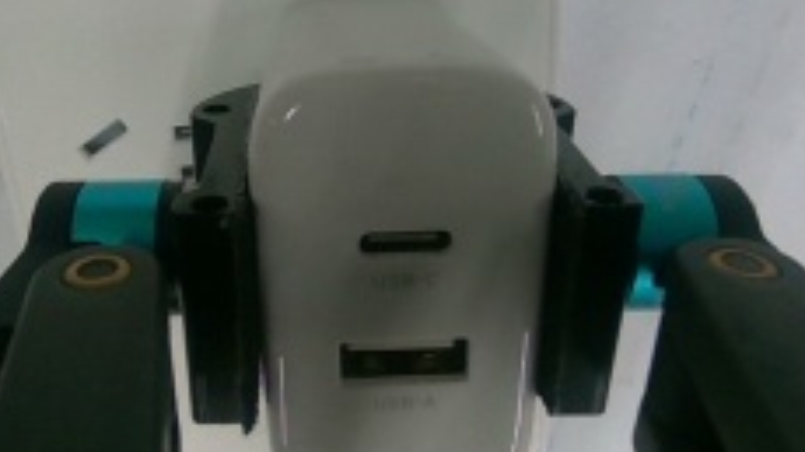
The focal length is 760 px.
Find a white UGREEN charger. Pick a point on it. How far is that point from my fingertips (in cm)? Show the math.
Where the fingertips would meet: at (374, 236), depth ≈ 11.2 cm
White UGREEN charger: at (404, 131), depth ≈ 7.1 cm
Ahead = object depth - fingertip depth = 7.1 - 11.2 = -4.1 cm
Right of the fingertips ≈ 0.0 cm
Down from the fingertips ≈ -1.2 cm
Distance = √(ahead² + right² + down²) = √((-4.1)² + 0.0² + (-1.2)²) = 4.3 cm
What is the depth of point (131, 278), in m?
0.07
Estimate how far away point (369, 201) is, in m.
0.07
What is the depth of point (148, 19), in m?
0.11
